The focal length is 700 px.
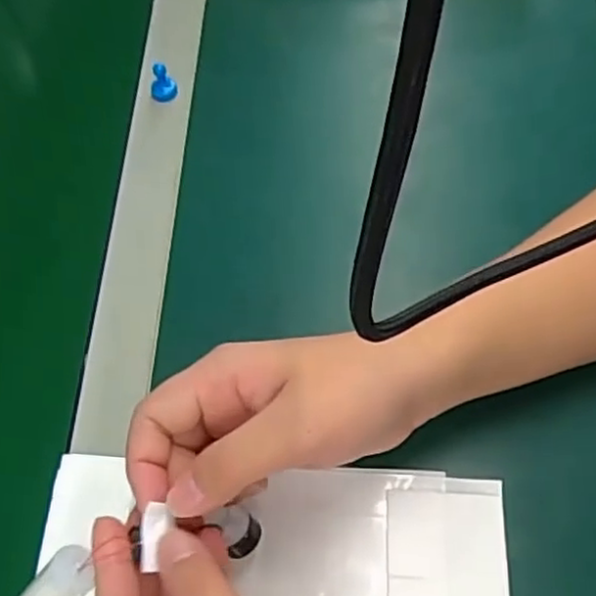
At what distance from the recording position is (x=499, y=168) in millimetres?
493

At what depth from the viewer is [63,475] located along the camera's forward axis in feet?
1.210

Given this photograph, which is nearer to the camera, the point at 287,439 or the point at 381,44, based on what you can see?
the point at 287,439

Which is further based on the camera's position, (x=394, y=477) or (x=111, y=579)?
(x=394, y=477)

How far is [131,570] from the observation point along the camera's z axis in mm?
274

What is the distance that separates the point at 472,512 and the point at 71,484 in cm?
21.4

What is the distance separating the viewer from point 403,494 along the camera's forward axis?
36.1 cm

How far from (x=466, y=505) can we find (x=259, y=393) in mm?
142

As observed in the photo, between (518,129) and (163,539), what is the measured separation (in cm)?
36.6

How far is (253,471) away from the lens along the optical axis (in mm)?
279

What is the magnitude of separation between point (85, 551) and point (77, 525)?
3.38 inches

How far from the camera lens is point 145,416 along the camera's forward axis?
0.299 meters

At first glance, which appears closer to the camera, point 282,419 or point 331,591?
point 282,419

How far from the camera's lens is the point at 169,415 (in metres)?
0.300

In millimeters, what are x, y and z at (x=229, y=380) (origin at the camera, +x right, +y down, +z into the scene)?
(-29, 36, 296)

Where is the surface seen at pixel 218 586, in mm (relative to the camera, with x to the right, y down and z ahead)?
(-31, 112, 259)

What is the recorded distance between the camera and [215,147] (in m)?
0.500

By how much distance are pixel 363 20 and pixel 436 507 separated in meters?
0.374

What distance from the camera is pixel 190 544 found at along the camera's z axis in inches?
10.75

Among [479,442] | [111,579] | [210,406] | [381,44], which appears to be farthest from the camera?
[381,44]

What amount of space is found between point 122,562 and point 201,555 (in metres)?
0.034

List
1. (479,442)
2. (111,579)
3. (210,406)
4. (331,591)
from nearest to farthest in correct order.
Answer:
(111,579) < (210,406) < (331,591) < (479,442)

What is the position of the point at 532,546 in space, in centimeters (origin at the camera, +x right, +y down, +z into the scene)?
(12.1, 12.8, 35.2)
